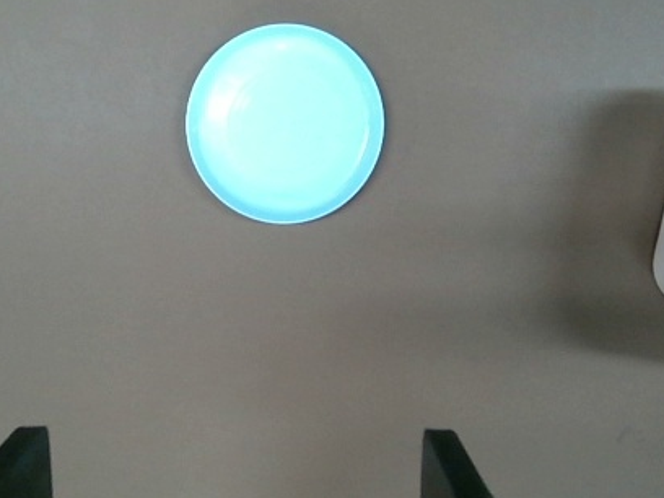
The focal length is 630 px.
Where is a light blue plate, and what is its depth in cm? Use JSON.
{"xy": [287, 121], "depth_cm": 60.2}
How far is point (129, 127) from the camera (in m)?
0.617
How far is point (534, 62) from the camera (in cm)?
59.1
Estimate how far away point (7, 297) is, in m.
0.644
